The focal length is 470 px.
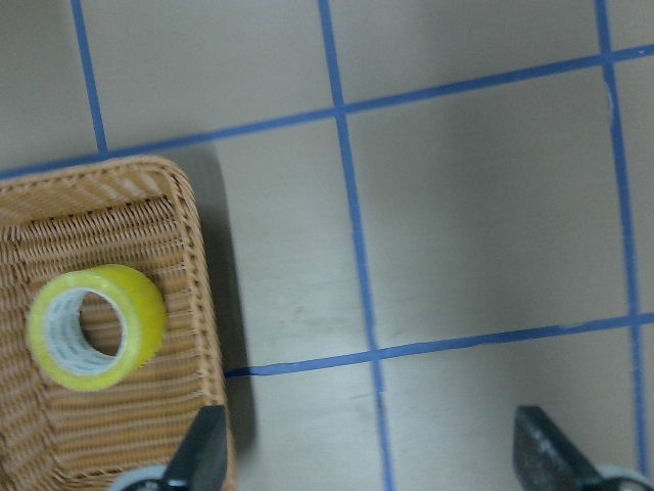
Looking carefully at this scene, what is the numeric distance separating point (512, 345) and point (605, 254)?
124 millimetres

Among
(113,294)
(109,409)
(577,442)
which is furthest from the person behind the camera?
(109,409)

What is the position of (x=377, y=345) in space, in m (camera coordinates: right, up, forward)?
(0.047, -0.102, 0.479)

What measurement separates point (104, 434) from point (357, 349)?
0.287 meters

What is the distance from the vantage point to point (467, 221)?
46.3 centimetres

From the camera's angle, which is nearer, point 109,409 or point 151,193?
point 151,193

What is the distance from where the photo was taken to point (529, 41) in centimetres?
44.6

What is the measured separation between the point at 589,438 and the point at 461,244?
0.748ft

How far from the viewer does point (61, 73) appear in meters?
0.496

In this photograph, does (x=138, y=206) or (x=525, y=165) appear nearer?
(x=525, y=165)

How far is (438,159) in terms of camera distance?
46.2 cm

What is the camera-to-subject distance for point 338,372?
48.4cm

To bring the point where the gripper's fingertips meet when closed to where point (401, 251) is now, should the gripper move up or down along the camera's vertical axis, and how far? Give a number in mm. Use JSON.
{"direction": "up", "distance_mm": 52}

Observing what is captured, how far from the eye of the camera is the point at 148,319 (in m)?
0.451

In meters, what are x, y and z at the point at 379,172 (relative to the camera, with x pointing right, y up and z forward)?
(0.048, 0.072, 0.468)

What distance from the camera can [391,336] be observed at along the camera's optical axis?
47.7 cm

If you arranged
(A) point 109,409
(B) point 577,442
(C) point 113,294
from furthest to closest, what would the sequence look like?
(A) point 109,409 → (B) point 577,442 → (C) point 113,294

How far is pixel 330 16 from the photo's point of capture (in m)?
0.463

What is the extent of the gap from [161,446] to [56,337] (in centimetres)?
15.7

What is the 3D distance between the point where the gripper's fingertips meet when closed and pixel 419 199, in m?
0.331

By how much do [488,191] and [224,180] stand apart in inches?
10.43

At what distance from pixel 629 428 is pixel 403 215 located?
0.995 feet

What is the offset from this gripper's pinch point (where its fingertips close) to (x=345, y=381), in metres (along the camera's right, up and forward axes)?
(0.003, -0.081, 0.323)

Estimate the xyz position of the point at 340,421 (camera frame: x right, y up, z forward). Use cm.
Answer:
(1.0, -18.3, 48.7)

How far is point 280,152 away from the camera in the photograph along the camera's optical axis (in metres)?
0.477

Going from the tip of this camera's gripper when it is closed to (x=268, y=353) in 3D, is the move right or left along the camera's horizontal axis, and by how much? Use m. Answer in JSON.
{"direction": "left", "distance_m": 0.078}
